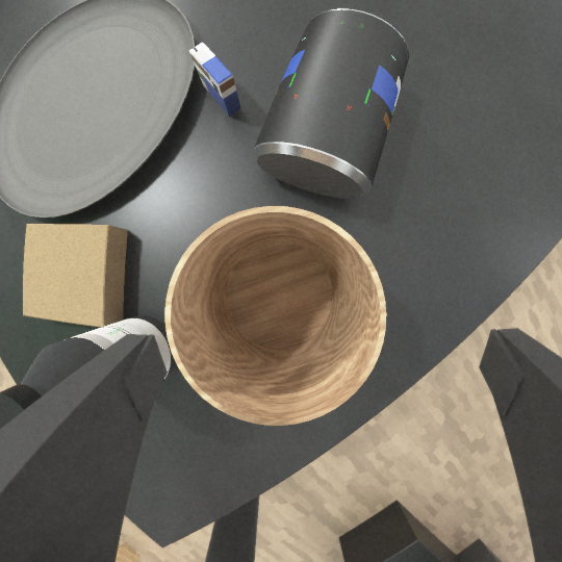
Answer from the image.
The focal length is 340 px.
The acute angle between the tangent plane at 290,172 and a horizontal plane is 90 degrees.
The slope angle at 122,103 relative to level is 0 degrees.
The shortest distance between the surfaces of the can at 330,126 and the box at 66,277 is 10.5 centimeters.
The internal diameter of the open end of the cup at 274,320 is 7.4 centimeters.
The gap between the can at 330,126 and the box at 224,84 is 2.9 centimeters.
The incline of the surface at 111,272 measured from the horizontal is 90 degrees.
